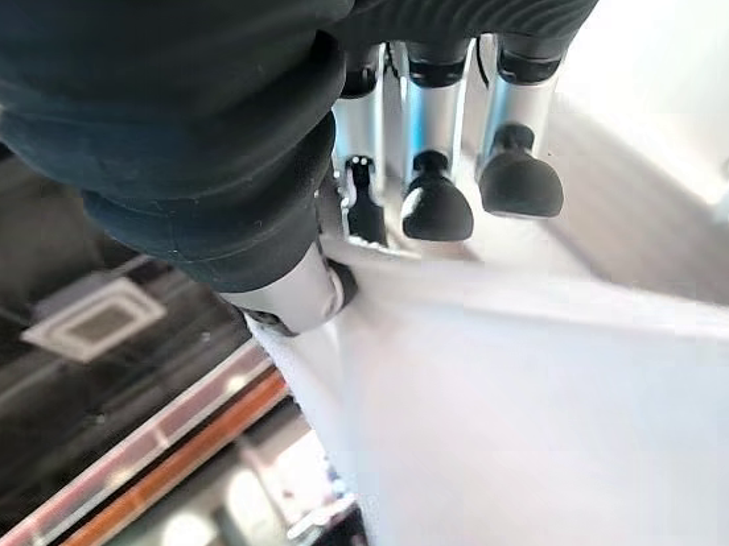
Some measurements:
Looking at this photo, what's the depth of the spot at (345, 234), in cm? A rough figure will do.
17 cm
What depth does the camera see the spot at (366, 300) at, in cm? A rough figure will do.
16 cm
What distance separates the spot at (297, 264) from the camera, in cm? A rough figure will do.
10 cm
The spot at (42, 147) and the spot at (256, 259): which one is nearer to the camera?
the spot at (42, 147)
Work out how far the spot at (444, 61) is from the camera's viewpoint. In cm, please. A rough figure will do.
12 cm
